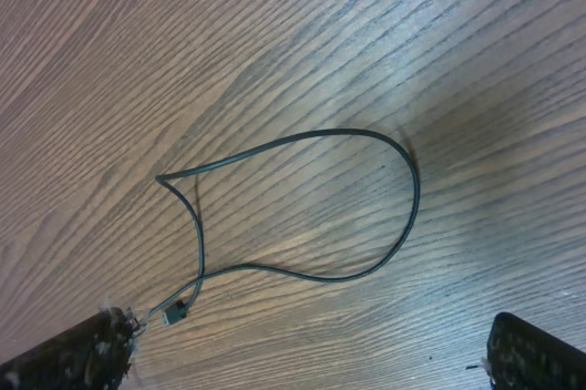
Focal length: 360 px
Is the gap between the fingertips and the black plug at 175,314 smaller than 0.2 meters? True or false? False.
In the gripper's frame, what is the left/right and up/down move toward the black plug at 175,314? Left 0.129 meters, down 0.161 meters.
